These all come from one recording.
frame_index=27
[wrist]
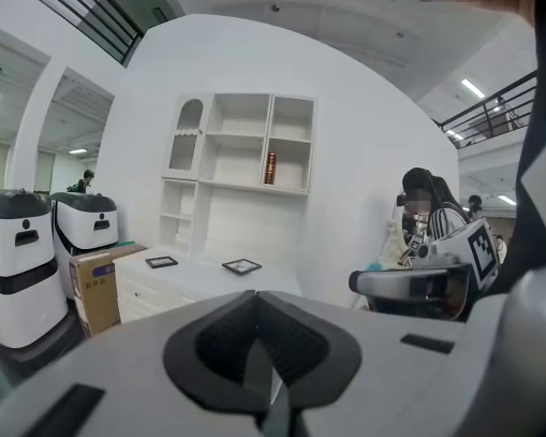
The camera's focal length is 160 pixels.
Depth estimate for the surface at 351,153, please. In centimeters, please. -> 118.5
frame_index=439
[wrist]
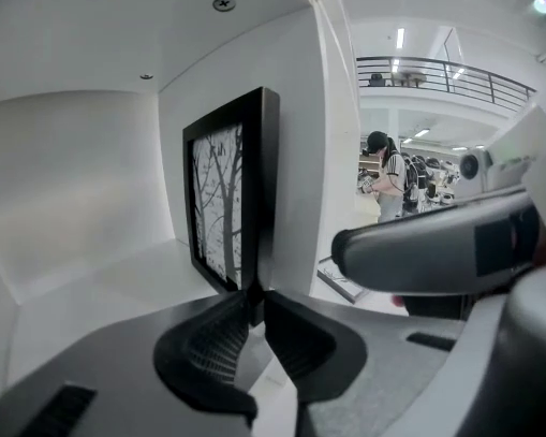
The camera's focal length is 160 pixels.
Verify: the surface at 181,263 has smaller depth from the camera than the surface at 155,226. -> Yep.
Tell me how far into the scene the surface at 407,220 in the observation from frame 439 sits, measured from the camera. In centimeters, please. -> 6.0
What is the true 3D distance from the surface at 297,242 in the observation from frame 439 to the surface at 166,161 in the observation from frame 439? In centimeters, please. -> 20.4
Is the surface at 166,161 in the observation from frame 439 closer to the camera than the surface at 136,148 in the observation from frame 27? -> Yep.
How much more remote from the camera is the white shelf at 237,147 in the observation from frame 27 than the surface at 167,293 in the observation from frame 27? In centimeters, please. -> 54.3
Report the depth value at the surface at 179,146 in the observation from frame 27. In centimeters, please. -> 94.6
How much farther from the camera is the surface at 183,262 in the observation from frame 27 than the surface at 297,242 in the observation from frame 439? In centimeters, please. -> 74.6
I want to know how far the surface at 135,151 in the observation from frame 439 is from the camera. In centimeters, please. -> 17.3
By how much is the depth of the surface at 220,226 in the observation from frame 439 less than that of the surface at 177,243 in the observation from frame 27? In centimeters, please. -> 104.8
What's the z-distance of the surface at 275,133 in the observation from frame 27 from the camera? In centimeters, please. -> 119.4
